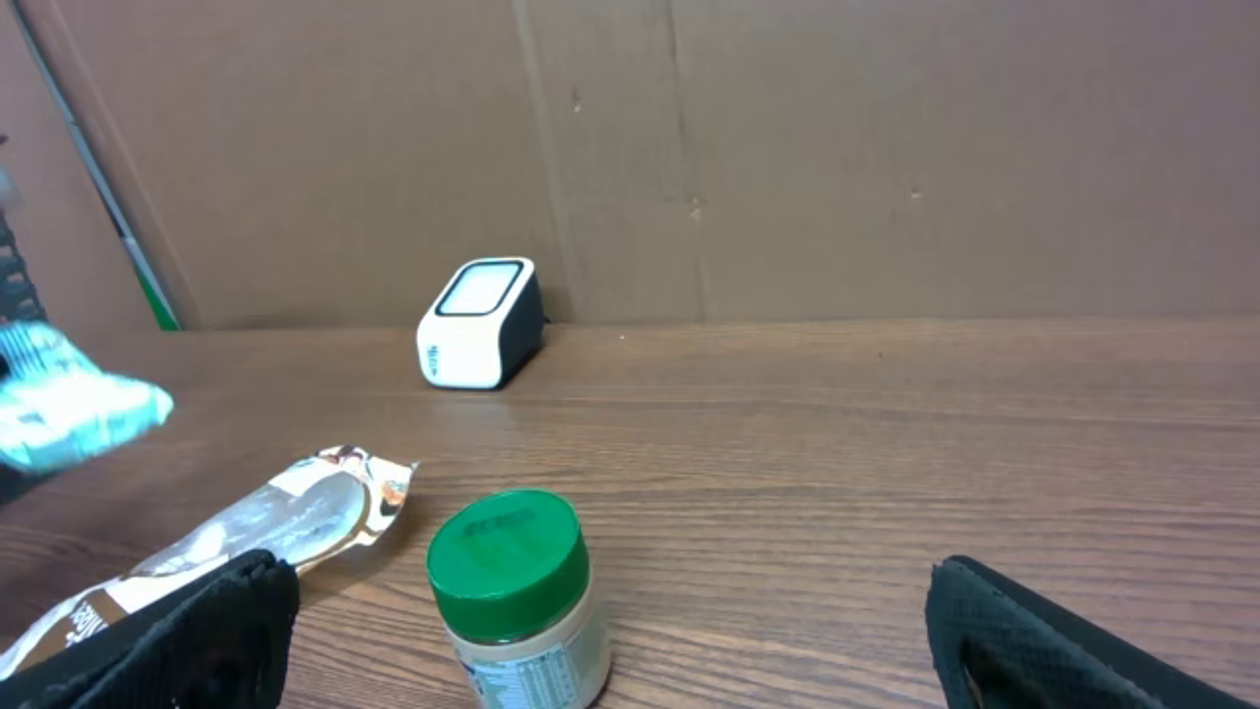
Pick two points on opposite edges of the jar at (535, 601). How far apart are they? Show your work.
Actual size ≈ 6.0 cm
Opposite edges: (446, 624), (593, 587)
Apparent size = √((593 − 446)² + (624 − 587)²) = 152 px
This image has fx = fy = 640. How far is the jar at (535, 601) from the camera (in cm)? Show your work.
Depth = focal length × actual size / apparent size = 640 × 6.0 / 152 = 25.3 cm
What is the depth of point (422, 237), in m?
0.728
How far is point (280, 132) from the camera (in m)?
0.733
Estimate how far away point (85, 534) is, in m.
0.475
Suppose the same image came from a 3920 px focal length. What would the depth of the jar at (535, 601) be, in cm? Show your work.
Depth = focal length × actual size / apparent size = 3920 × 6.0 / 152 = 154.7 cm
